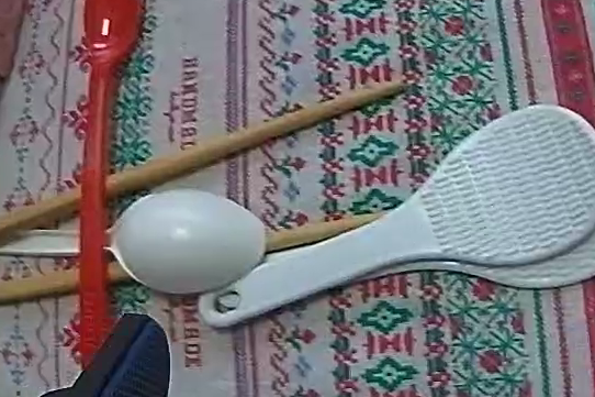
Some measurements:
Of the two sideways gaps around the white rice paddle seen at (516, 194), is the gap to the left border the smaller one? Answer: no
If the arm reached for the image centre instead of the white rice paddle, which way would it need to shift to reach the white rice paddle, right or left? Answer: right
